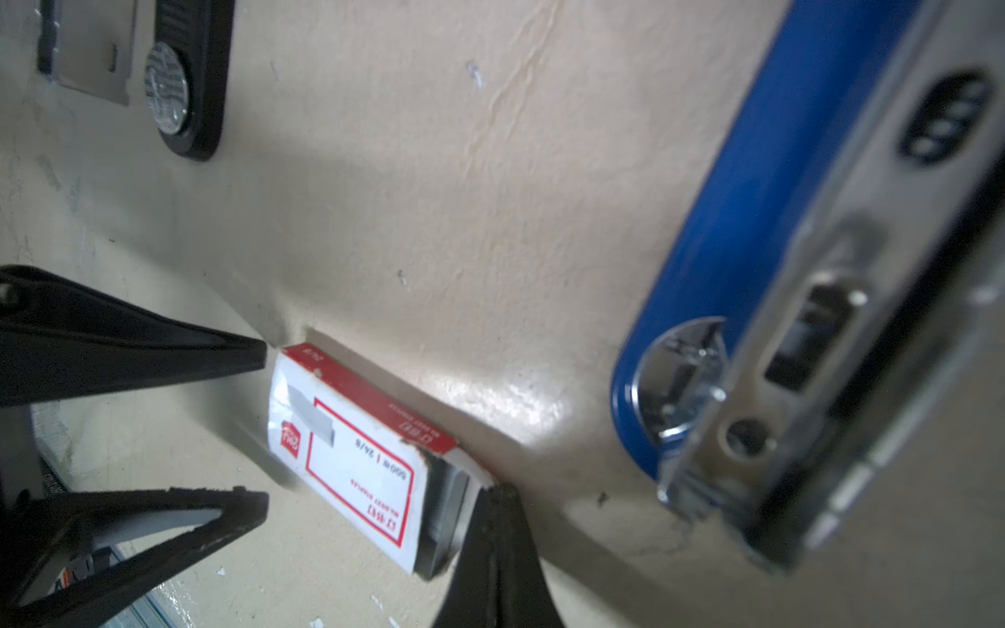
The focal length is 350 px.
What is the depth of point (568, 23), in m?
0.074
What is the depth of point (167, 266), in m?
0.169
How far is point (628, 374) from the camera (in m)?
0.070
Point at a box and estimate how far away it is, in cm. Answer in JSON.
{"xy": [392, 472], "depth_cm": 9.8}
